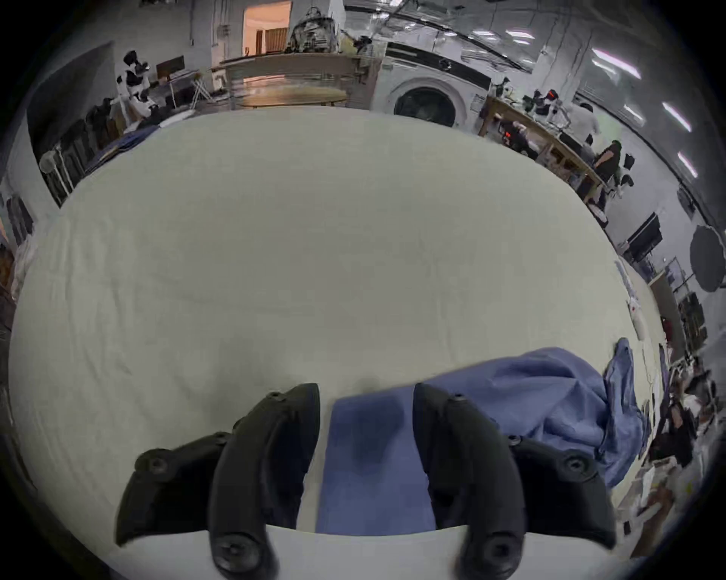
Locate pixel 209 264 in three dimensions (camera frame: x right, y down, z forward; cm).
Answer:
(-14.9, -2.5, 17.4)

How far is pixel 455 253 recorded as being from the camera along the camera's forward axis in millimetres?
228

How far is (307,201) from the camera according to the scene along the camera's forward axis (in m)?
0.230

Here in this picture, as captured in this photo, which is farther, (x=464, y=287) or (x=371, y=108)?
(x=371, y=108)

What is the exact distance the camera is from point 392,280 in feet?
0.641

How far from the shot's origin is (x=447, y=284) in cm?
20.4

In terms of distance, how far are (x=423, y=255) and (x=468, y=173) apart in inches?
11.01

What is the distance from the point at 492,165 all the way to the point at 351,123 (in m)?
0.361

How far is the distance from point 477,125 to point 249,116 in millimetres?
1252

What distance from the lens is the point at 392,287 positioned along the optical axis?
0.628 ft

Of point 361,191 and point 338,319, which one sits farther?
point 361,191

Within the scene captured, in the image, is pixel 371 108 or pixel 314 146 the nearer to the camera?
pixel 314 146

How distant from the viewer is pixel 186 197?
0.206 m

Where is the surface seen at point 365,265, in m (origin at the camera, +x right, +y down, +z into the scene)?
(0.002, -0.023, 0.198)

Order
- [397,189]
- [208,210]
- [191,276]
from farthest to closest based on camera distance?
1. [397,189]
2. [208,210]
3. [191,276]

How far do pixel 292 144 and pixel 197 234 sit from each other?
23.3cm

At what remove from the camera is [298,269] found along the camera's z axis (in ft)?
0.613

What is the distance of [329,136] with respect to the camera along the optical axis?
0.338m

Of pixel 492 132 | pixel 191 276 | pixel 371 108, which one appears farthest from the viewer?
pixel 492 132

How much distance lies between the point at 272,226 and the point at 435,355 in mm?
199

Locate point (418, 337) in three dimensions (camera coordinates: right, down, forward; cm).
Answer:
(4.6, 3.9, 17.4)

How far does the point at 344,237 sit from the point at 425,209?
0.123 meters

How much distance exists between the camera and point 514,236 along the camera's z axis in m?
0.275
